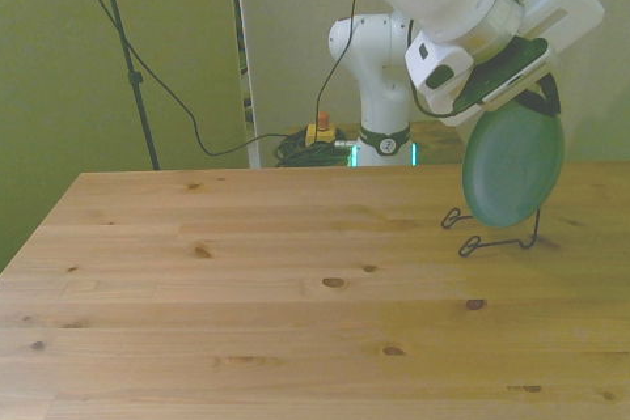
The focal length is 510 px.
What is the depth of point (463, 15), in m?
0.473
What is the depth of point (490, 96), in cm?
58.6
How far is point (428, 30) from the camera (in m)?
0.503
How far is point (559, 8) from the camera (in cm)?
50.7
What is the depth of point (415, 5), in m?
0.464
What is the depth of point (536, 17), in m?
0.509
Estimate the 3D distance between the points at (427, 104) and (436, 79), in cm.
4.2
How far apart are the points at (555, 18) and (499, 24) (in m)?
0.077
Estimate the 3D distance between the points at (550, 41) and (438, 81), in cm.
12.4
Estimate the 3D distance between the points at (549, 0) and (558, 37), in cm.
5.0
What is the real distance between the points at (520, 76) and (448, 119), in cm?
9.0
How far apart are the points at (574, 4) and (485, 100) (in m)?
0.130
